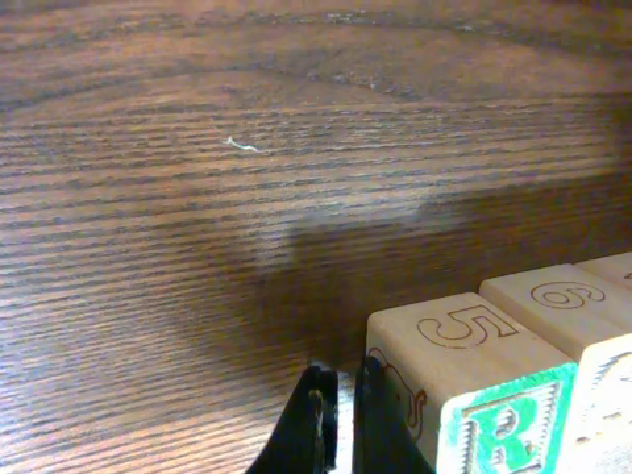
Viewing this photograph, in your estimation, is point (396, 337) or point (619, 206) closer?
point (396, 337)

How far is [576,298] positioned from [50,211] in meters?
0.106

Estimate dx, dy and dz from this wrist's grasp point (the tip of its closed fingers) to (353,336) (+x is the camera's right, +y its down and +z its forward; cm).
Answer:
(0.6, -1.1, 0.3)

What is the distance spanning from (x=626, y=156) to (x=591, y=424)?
0.222 ft

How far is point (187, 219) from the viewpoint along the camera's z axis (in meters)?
0.079

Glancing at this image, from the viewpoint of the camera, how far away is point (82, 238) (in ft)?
0.243

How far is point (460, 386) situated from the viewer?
73 mm

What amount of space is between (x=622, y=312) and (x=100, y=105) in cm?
10.7

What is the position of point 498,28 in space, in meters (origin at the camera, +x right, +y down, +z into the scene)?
(0.037, -0.043, 0.086)

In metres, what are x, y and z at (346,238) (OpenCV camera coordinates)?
(0.007, 0.000, 0.090)

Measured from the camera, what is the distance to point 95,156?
0.071 meters

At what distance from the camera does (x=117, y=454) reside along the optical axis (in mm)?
89

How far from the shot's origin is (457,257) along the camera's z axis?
0.329 ft

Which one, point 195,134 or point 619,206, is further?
point 619,206

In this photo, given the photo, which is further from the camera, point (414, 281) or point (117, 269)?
point (414, 281)

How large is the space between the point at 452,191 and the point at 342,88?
1.34 inches

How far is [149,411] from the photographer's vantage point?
88 millimetres

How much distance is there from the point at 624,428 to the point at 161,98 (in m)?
0.114

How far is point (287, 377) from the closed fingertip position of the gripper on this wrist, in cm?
0.9

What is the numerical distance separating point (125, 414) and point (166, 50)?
69 millimetres

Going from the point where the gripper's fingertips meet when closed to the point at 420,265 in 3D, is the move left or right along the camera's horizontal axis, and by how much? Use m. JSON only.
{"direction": "right", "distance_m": 0.022}

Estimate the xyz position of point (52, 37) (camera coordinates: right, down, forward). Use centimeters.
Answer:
(-3.9, -3.0, 6.4)

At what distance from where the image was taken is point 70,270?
0.075 metres

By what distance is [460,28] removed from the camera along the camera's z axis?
0.272 feet
